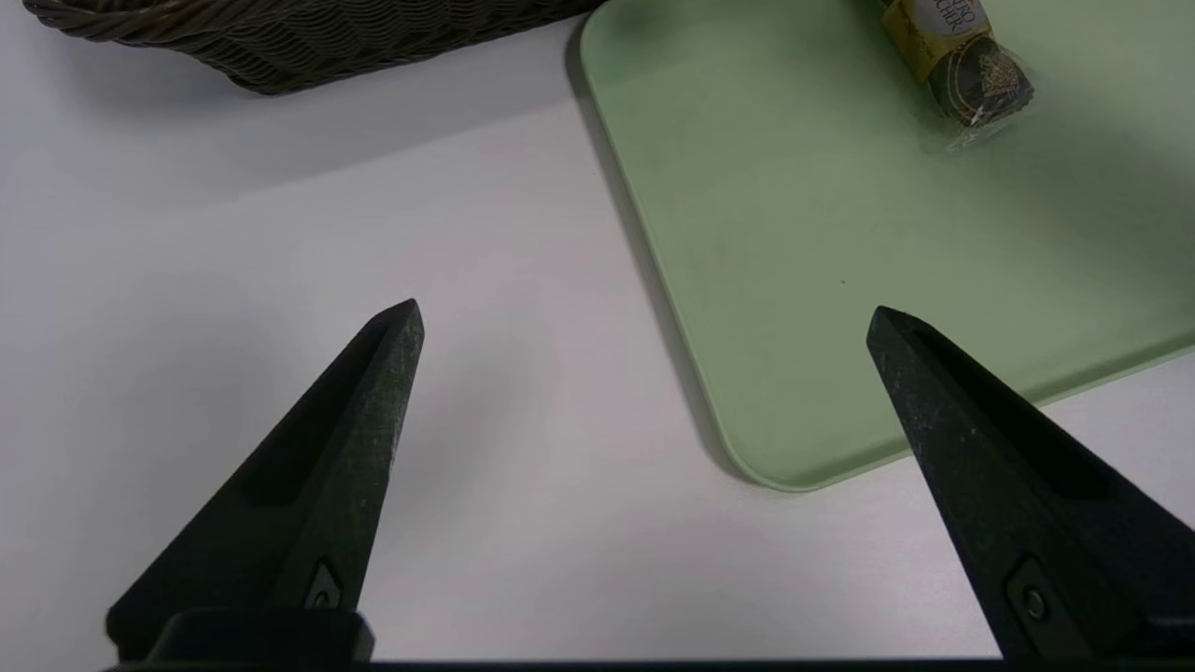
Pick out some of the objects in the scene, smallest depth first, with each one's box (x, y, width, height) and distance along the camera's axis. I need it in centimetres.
gold chocolate package: [882, 0, 152, 148]; 29.3 cm
green tray: [582, 0, 613, 491]; 30.9 cm

